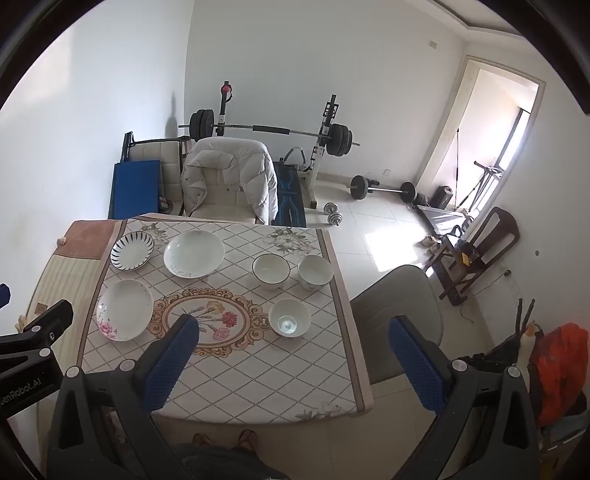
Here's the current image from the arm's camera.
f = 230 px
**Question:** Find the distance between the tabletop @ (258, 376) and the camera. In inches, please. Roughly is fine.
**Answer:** Depth: 20 inches.

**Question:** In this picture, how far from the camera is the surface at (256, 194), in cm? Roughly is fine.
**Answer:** 129 centimetres.

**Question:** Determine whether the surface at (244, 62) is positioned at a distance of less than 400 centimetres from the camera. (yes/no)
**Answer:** yes

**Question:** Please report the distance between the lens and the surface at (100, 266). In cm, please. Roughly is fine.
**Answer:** It's 60 centimetres away.

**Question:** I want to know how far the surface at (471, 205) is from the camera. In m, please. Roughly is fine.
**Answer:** Looks like 2.91 metres.

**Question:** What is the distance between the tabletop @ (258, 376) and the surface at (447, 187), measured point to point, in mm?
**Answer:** Somewhere around 3490 millimetres.

